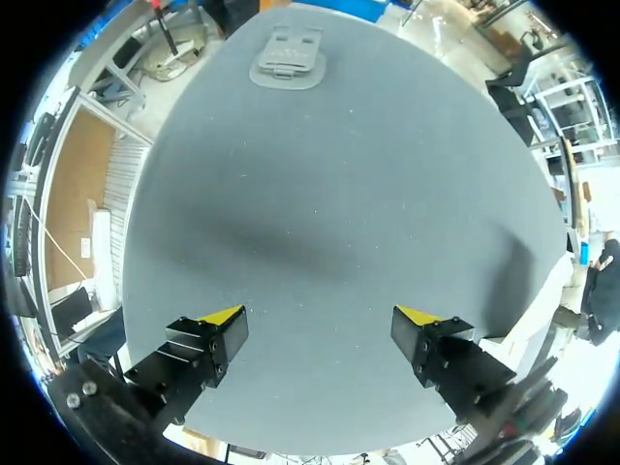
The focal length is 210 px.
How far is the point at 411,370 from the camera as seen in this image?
207mm

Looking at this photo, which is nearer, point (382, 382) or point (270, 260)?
point (270, 260)

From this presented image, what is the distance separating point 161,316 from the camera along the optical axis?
159mm

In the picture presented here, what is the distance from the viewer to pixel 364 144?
187mm

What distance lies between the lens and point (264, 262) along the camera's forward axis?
17.6 cm

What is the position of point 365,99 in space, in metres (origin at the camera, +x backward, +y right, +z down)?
(-0.186, 0.052, -0.158)

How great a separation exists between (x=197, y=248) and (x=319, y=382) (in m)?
0.190

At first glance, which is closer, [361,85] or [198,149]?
[198,149]

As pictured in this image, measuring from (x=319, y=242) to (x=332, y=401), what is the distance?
0.197 meters

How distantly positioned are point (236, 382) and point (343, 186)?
0.783ft

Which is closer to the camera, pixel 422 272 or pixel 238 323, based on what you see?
pixel 238 323

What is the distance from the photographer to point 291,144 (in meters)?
0.176

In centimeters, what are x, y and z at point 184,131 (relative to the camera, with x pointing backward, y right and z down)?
(-15.6, -14.0, -11.3)

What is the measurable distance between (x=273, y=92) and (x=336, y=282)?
0.675 feet

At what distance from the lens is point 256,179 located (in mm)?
172

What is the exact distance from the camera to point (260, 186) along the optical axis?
0.568ft

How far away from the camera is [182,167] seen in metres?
0.159
